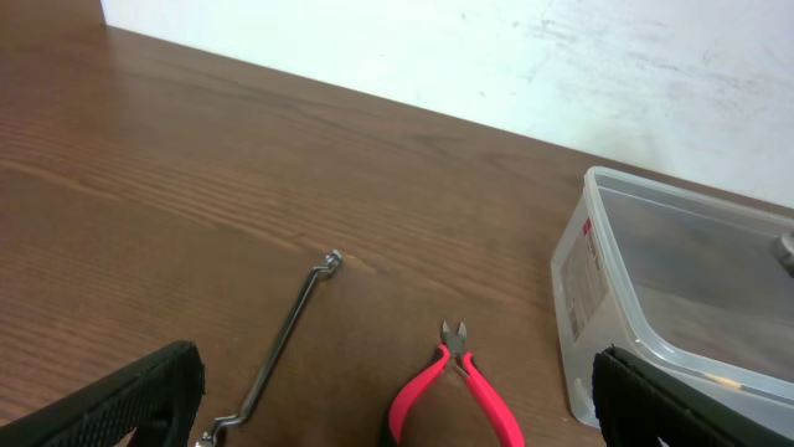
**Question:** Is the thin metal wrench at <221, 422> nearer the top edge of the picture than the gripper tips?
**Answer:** no

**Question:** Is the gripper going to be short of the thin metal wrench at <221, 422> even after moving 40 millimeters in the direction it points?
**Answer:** yes

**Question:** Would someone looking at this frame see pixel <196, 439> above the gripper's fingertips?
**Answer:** no

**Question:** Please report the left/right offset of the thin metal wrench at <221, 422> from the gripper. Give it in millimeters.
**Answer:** left: 98 millimeters

